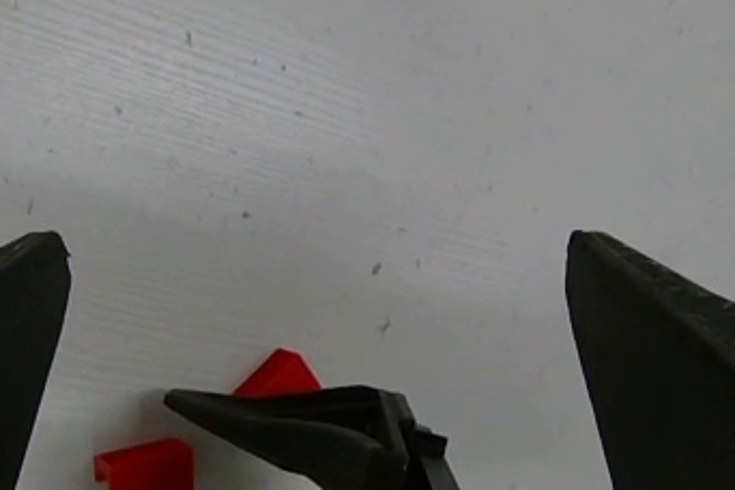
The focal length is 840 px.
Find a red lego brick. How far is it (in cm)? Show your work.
Location: (157, 469)
Edge pixels: (93, 470), (192, 470)
Apparent size = 192 - 93 = 99 px
True size ≈ 3.5 cm
Distance = focal length * true size / apparent size = 840 * 3.5 / 99 = 29.7 cm
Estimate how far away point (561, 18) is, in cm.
45.5
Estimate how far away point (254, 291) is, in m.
0.340
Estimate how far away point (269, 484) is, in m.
0.342
